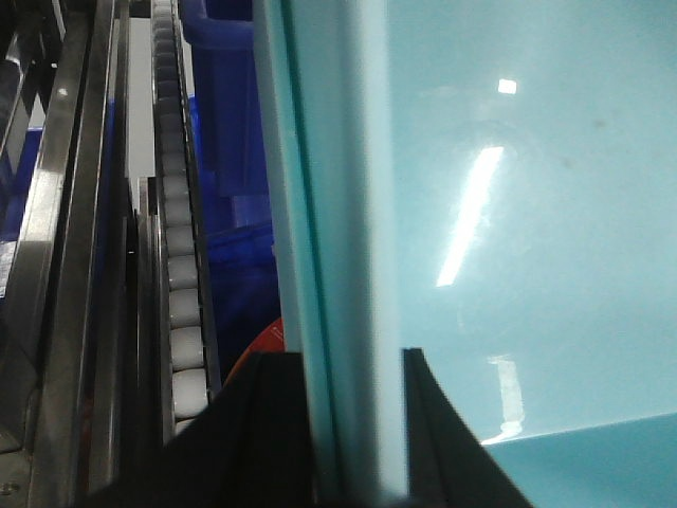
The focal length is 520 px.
- the pale bin at x=530, y=211 z-depth (centimeters): 18.7
- point x=276, y=132 z-depth (centimeters): 10.7
- point x=34, y=203 z-depth (centimeters): 42.8
- point x=289, y=327 z-depth (centimeters): 11.1
- point x=551, y=171 z-depth (centimeters): 19.1
- point x=33, y=270 z-depth (centimeters): 38.2
- closer one (point x=147, y=474, point x=614, y=283): point x=147, y=474
